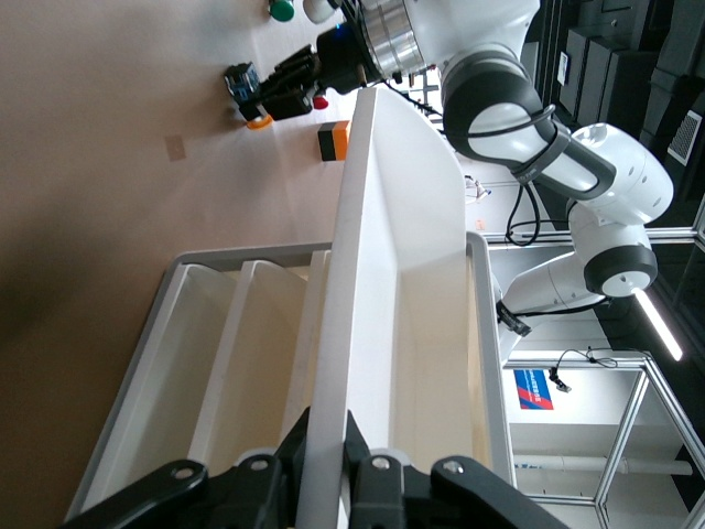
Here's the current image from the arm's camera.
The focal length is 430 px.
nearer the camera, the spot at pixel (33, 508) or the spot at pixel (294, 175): the spot at pixel (33, 508)
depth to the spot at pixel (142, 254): 36.4 cm
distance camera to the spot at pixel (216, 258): 39.0 cm
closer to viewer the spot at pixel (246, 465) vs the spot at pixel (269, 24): the spot at pixel (246, 465)
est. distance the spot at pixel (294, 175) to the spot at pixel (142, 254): 45.7 cm
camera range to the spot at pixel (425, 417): 36.1 cm
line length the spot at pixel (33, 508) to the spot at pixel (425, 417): 27.6 cm
